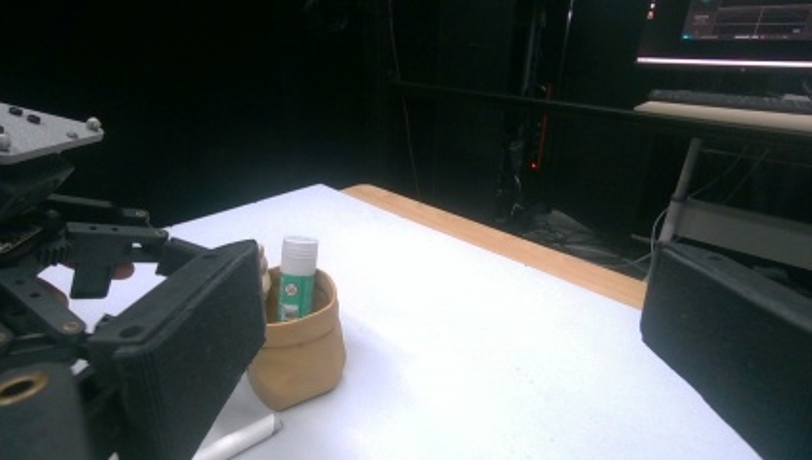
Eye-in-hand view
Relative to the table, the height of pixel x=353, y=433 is 0.000 m.
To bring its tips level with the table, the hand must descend 0.190 m.
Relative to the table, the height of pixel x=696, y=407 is 0.000 m.
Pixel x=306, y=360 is 0.044 m above the table.
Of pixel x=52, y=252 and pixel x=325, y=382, pixel x=52, y=252 is higher.
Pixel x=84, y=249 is 0.137 m above the table.
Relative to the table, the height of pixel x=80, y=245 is 0.139 m.
